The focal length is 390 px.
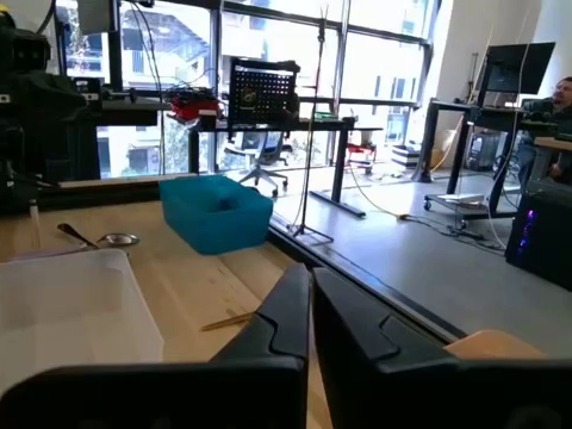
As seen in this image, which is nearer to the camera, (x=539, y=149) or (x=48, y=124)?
(x=48, y=124)

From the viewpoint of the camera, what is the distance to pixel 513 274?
254.1 cm

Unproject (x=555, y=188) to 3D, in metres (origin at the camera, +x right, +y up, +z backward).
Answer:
(1.787, 0.169, -2.554)

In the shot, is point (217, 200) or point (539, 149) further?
point (539, 149)

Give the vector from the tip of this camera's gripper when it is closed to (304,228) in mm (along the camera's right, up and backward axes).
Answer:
(132, -88, -2886)

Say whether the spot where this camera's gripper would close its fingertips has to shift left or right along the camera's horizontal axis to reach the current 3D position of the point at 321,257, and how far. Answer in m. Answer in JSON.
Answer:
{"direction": "right", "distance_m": 0.039}

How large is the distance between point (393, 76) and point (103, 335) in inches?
198.82

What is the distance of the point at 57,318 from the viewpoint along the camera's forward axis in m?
0.379

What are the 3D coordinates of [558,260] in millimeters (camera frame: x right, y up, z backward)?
(1731, -293, -2452)

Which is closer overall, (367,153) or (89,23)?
(89,23)

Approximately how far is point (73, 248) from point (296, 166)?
354.7 centimetres

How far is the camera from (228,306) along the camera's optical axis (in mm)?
435

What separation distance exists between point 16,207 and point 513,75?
10.748ft

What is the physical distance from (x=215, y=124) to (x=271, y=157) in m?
1.322

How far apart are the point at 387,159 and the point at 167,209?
14.812ft

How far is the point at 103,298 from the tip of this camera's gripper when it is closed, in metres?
0.353

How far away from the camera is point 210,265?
0.527 m

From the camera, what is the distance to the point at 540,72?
2.823 m

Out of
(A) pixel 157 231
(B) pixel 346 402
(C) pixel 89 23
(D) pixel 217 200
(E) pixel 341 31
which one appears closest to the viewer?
(B) pixel 346 402

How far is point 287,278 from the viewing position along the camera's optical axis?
9.4 centimetres

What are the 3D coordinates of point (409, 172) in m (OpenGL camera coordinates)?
(1.500, 0.513, -4.714)

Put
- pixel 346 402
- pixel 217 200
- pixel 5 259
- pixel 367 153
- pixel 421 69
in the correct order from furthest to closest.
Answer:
pixel 421 69 → pixel 367 153 → pixel 217 200 → pixel 5 259 → pixel 346 402

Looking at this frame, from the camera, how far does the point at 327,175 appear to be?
158.07 inches

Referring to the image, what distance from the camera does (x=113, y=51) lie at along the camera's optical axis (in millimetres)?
1542

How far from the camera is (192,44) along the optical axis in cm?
339.6

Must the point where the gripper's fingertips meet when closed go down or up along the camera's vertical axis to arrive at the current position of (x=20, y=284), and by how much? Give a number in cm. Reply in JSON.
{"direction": "down", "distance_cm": 4.6}

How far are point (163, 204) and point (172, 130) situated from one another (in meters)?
2.816
